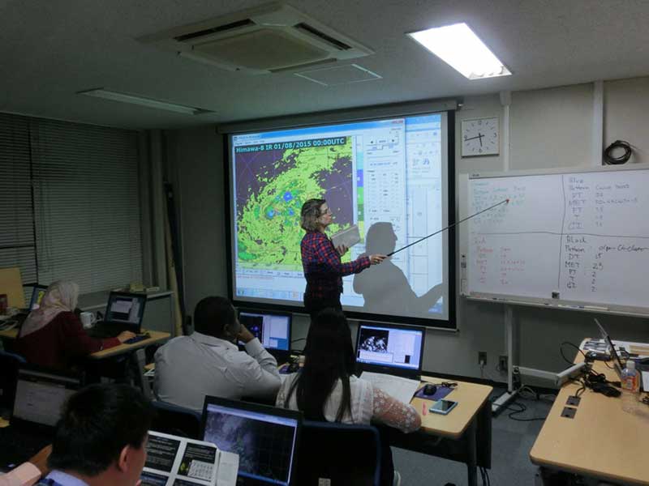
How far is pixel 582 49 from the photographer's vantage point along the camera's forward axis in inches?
116

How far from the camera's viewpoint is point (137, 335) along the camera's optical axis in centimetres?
386

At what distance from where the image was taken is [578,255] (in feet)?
12.1

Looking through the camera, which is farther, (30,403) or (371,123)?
(371,123)

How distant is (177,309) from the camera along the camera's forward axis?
5977 millimetres

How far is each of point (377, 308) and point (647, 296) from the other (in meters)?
2.20

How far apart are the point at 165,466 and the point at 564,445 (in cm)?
145

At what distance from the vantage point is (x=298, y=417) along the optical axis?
5.24ft

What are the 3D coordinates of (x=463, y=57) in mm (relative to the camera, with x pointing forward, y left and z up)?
(3262, -912, 1216)

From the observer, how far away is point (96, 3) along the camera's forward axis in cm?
215

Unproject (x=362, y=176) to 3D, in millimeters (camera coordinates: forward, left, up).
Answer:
(4715, -358, 634)

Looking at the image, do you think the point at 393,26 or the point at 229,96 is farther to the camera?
the point at 229,96

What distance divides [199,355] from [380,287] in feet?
9.14

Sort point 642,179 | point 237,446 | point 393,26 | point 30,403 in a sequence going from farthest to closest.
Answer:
1. point 642,179
2. point 393,26
3. point 30,403
4. point 237,446

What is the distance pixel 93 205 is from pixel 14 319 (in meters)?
1.73

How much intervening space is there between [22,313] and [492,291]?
4003mm

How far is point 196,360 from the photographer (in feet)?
7.15

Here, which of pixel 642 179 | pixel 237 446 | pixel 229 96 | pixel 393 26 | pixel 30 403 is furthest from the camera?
pixel 229 96

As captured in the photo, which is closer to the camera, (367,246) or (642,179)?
(642,179)

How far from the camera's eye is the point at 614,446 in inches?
73.5

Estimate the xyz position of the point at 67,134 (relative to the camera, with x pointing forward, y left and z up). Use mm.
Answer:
(5262, 2716, 1146)

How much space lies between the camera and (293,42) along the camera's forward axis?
2.71 metres

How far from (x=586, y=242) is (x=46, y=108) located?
4.69 metres
